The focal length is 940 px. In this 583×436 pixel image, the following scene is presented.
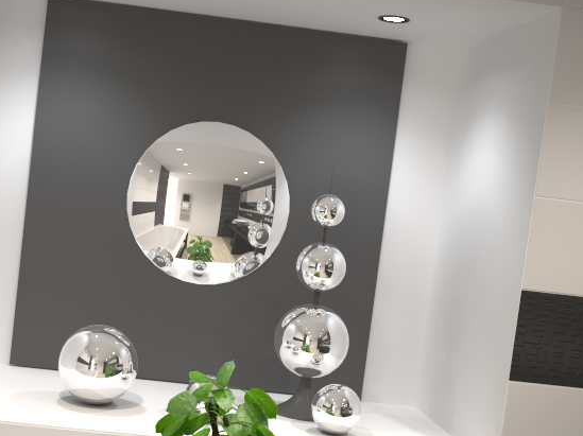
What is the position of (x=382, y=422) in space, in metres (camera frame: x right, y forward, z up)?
(0.32, 3.36, -0.73)

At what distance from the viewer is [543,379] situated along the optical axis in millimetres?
2919

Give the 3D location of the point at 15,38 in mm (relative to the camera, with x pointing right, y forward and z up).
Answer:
(-1026, 3453, 669)

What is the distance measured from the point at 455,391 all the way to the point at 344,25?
137 centimetres

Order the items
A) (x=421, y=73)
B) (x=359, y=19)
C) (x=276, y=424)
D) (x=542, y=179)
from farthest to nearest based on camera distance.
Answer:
(x=421, y=73) > (x=359, y=19) > (x=276, y=424) > (x=542, y=179)

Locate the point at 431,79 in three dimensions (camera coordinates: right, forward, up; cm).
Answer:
(53, 371, 53)

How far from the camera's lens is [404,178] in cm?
370

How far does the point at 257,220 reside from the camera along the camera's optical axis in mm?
3557

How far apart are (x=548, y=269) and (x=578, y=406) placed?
43cm

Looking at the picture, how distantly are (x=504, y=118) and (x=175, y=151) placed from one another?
117cm

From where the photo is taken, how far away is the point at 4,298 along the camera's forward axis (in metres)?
3.47

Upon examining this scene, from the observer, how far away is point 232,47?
356 centimetres

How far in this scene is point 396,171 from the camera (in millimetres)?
3701

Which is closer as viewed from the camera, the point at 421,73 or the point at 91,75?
the point at 91,75

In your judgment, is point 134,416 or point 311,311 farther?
point 311,311

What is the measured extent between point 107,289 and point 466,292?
131 centimetres

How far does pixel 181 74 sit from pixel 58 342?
3.64 feet

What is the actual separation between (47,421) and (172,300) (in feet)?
2.99

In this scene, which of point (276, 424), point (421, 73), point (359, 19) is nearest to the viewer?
point (276, 424)

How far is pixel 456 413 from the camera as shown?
3290 mm

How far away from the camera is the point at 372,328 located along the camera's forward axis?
3.70m

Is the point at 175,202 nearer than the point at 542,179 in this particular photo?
No

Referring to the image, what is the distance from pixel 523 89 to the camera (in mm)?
3093
